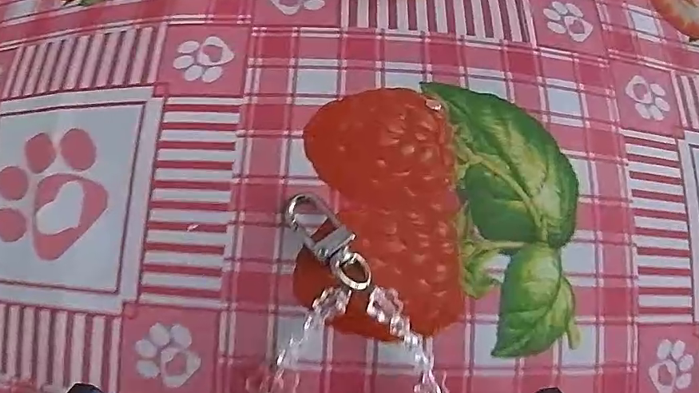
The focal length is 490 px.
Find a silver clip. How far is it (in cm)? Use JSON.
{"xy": [306, 215], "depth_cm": 13.9}
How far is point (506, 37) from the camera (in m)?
0.148
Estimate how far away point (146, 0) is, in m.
0.158
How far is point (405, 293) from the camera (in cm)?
13.3
